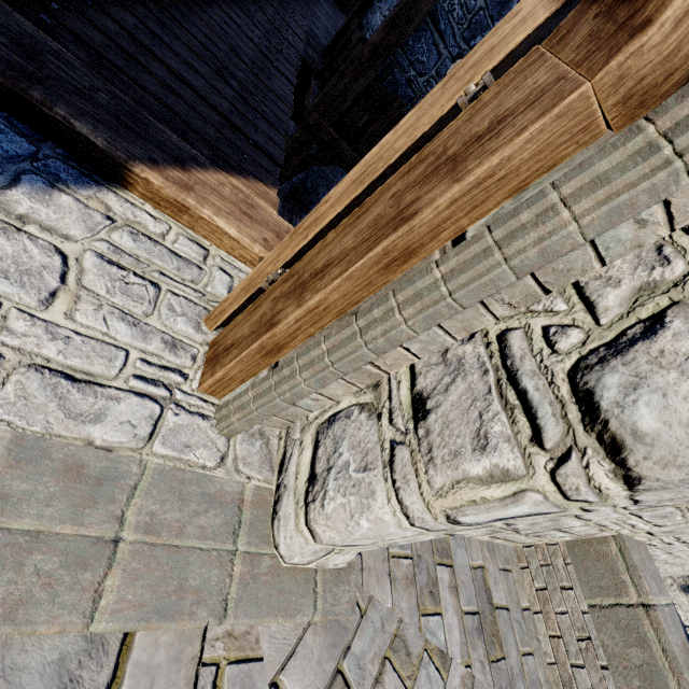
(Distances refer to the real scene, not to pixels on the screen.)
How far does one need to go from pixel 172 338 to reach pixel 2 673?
139cm

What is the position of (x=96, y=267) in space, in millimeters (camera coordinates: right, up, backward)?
(-1318, 409, -1830)

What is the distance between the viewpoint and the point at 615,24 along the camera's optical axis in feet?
2.72

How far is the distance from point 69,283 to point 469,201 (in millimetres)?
1859

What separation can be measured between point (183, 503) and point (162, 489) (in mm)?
121

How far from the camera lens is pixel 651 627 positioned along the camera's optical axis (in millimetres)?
2869

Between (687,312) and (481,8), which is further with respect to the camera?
(481,8)

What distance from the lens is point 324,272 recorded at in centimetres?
140

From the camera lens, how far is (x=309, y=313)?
4.72 ft

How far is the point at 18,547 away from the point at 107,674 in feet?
1.82

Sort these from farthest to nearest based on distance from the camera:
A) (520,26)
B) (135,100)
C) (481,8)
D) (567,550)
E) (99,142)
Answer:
1. (481,8)
2. (567,550)
3. (135,100)
4. (99,142)
5. (520,26)

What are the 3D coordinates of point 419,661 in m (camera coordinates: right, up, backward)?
(0.49, -2.06, -2.23)

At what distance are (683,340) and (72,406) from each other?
2.18 meters

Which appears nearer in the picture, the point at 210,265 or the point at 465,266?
the point at 465,266

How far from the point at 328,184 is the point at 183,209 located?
1071 cm

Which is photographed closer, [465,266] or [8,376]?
[465,266]

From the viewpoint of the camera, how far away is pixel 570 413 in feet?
3.45

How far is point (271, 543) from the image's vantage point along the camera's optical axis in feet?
6.02

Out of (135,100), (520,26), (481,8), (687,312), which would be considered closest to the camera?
(687,312)

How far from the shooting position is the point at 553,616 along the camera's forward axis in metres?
3.34

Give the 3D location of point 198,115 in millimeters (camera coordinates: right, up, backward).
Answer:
(-1187, 1861, -2803)

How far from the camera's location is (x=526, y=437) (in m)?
1.12

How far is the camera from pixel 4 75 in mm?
1734
